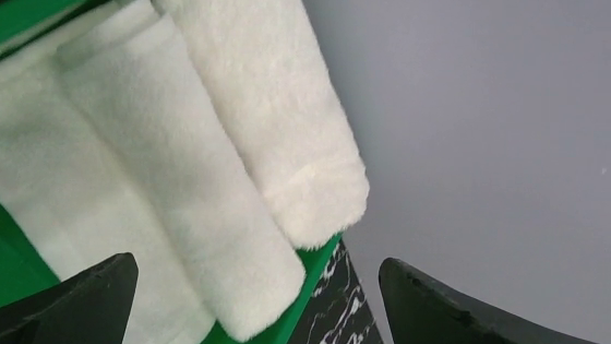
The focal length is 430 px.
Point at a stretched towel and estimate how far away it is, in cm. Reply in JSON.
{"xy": [139, 90], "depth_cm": 20.8}
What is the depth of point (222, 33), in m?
0.23
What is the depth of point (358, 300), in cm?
50.3
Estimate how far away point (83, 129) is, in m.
0.23
